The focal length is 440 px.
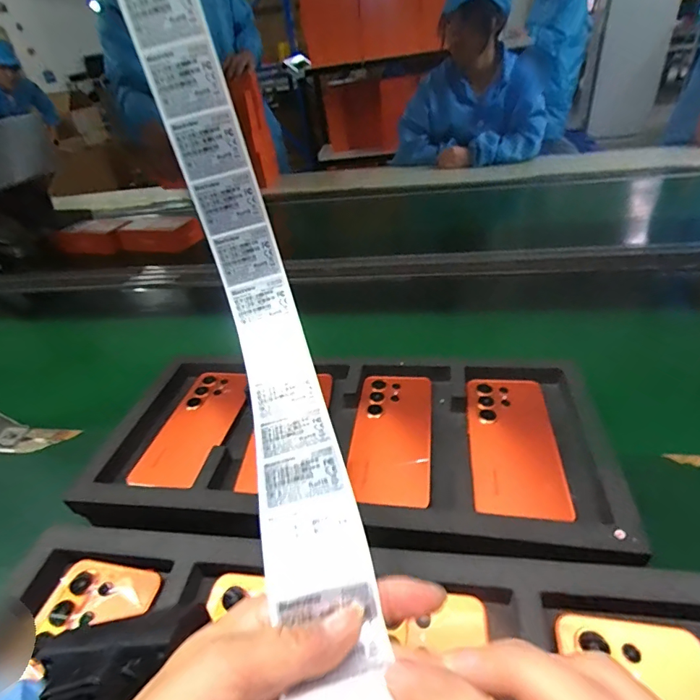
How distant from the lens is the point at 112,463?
43.0 cm

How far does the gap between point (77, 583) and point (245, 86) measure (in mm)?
1394

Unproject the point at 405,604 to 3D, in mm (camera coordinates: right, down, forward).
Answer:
(23, 106, 181)

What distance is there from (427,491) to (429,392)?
0.424ft

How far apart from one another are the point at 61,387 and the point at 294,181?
1010mm

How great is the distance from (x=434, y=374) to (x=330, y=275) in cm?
42.2

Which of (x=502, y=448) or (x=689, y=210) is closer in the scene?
(x=502, y=448)

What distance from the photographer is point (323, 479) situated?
0.22 m

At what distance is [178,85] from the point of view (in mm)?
267

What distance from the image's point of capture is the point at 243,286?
1.035 ft

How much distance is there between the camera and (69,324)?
1.03 meters

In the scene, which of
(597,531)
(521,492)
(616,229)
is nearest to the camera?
(597,531)

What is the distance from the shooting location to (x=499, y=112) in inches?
54.49

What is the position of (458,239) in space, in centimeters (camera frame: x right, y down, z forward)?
(43.1, -43.9, 173.8)

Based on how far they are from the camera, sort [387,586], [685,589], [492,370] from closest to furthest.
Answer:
1. [387,586]
2. [685,589]
3. [492,370]

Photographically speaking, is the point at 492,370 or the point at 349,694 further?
the point at 492,370

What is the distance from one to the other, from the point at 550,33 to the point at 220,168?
270.2 centimetres

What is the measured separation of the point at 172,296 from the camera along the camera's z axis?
1.07m

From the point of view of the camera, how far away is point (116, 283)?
970 mm

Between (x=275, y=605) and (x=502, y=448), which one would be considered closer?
(x=275, y=605)

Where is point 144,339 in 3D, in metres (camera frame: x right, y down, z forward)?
(-0.545, -0.028, 1.156)

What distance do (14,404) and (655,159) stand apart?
1890mm

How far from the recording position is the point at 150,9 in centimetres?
24.8
